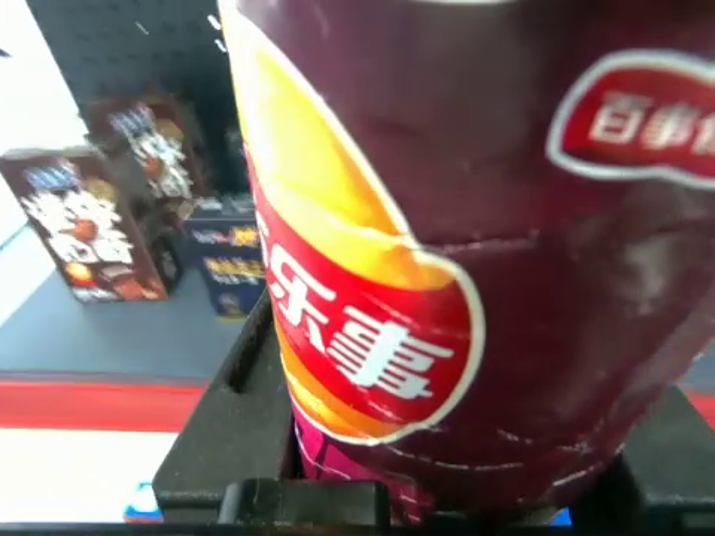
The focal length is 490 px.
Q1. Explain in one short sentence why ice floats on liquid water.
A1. Ice floats because it is less dense than liquid water.

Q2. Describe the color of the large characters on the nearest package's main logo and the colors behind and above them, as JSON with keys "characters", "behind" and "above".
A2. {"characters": "white", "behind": "red", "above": "yellow"}

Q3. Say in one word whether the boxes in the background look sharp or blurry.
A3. Blurry

Q4. What's the range from the camera to the dark red chips can located at (505,224)?
A4. 0.04 m

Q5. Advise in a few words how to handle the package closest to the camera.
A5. Grip gently to avoid crushing it.

Q6. Determine the distance from the spot at (319,231) to the dark red chips can located at (505,224).
A6. 0.02 m

